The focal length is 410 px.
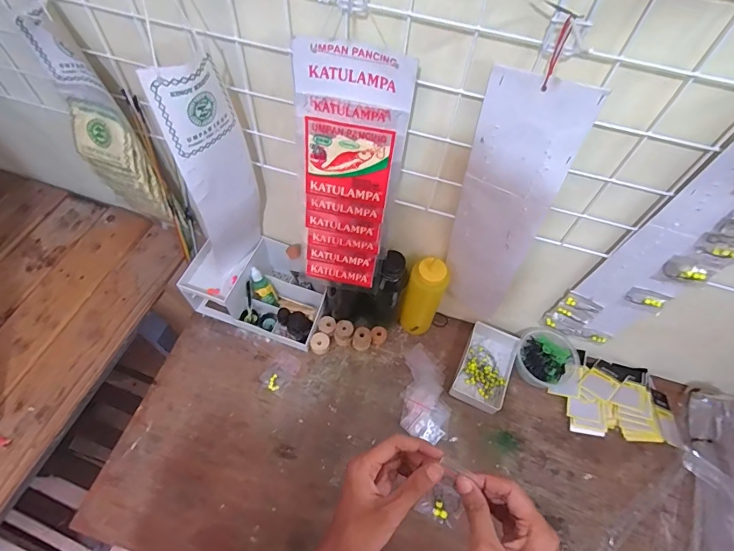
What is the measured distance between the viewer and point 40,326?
64.6cm

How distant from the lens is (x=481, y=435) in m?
0.678

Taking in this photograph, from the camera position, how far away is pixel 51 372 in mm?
613

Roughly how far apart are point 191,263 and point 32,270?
264 mm

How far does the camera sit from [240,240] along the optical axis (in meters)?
0.670

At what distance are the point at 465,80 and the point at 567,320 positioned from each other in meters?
0.407

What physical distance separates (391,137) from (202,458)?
1.784ft

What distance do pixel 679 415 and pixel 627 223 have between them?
431 mm

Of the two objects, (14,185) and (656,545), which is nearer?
(656,545)

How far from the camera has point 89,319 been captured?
66.2 cm

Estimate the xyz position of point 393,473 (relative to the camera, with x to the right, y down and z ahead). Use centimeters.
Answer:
(2.8, 20.6, 43.1)

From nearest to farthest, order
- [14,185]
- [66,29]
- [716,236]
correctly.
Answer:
[716,236], [66,29], [14,185]

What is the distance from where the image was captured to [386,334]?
744mm

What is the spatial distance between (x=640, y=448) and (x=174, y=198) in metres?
0.850

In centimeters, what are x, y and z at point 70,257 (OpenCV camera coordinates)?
(-50.9, -3.1, 71.2)

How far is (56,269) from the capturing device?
2.293 ft

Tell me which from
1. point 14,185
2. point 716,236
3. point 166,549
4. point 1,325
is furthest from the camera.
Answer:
point 14,185

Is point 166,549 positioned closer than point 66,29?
No

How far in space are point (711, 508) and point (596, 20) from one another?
2.292 ft

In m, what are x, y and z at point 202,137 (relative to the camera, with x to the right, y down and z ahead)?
(-0.181, -0.152, 0.455)

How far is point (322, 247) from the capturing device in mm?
588

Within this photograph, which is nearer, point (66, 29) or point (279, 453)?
point (66, 29)

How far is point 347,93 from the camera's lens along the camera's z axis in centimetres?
42.1
